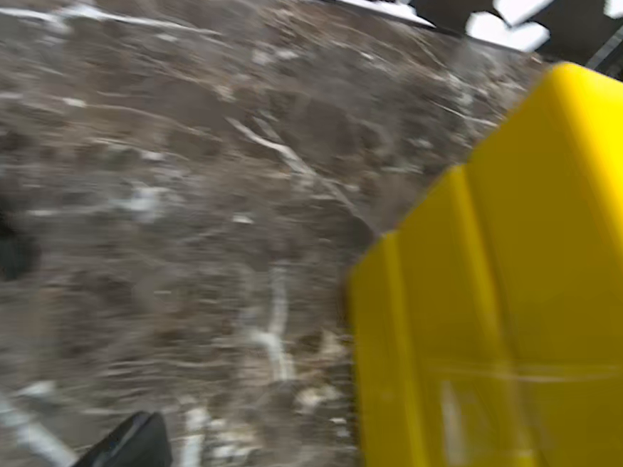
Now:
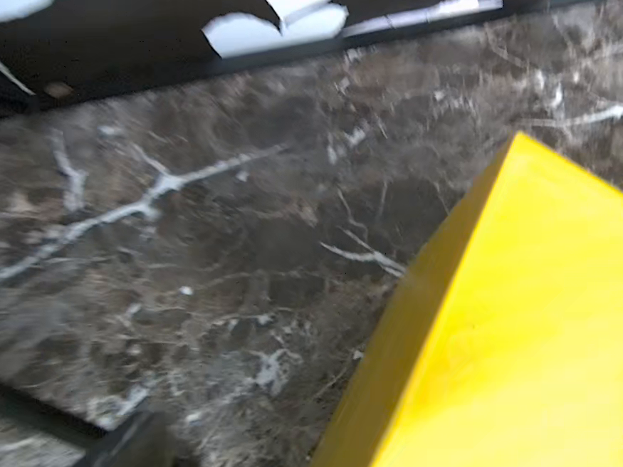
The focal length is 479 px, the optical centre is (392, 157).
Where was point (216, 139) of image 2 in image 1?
[150, 0]
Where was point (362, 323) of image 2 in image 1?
[253, 196]
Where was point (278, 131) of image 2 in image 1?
[212, 19]
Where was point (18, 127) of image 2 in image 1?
out of view
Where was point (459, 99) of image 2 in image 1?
[384, 66]
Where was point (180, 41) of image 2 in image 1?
out of view
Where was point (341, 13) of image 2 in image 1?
out of view
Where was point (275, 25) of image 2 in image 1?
out of view
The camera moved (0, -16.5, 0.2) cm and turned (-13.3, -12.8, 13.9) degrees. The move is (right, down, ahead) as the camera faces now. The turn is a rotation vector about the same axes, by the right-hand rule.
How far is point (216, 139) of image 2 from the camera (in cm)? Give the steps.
Same point in image 1: (150, 0)
Lens distortion: small, but non-square pixels can throw off triangulation
Depth ≈ 41.6 cm
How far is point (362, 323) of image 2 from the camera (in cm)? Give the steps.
Same point in image 1: (253, 196)
Lens distortion: small, but non-square pixels can throw off triangulation
Depth ≈ 37.4 cm
